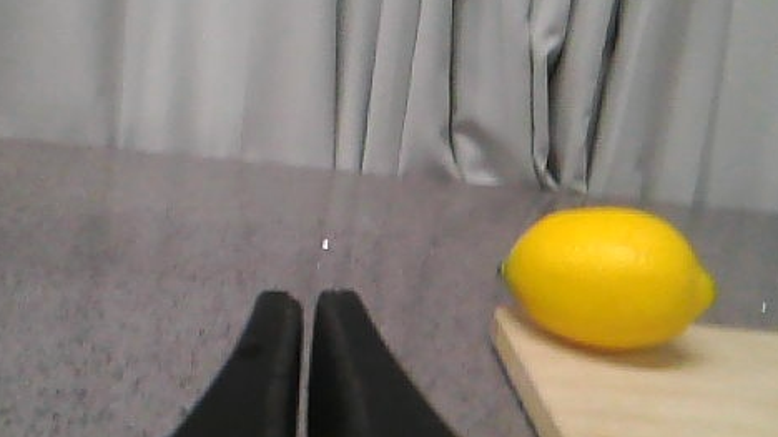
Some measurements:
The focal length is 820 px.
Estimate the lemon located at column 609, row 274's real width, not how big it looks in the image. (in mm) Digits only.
75
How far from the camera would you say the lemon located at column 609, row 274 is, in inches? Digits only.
14
